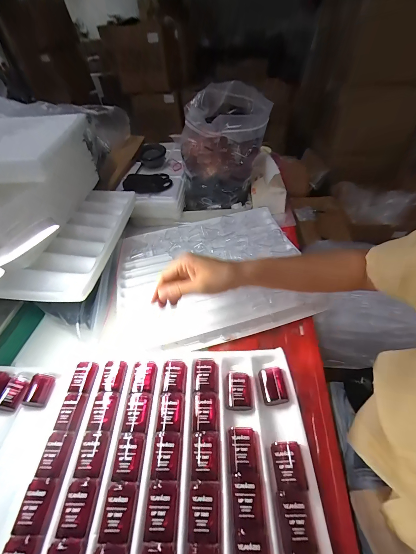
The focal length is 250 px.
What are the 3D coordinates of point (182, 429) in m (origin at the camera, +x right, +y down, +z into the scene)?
(-0.029, 0.175, 0.283)

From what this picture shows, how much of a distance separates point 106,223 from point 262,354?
0.408 m

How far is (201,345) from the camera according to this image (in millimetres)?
432

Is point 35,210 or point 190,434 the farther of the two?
point 35,210

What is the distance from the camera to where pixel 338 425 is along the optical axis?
391 millimetres

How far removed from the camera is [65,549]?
0.221 m

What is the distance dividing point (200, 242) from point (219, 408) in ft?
1.198

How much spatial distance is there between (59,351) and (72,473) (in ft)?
0.787

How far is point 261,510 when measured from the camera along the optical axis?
0.231 meters

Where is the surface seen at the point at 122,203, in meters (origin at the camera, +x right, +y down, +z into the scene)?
(-0.201, -0.174, 0.577)

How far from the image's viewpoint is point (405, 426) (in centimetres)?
27.4

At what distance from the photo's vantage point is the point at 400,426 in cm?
27.6

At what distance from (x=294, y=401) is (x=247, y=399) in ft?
0.186

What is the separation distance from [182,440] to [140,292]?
285mm

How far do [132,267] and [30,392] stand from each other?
0.283m

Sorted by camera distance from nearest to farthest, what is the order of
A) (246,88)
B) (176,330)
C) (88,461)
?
(88,461) < (176,330) < (246,88)

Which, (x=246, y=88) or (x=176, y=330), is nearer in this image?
(x=176, y=330)

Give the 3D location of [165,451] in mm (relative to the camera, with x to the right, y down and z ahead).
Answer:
(-46, 188, 265)

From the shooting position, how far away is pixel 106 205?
0.562m

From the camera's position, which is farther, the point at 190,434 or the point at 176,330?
the point at 176,330

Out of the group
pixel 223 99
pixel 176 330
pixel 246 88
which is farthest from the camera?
pixel 223 99

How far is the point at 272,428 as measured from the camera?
0.287 meters

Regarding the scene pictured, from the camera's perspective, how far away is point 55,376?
391 millimetres
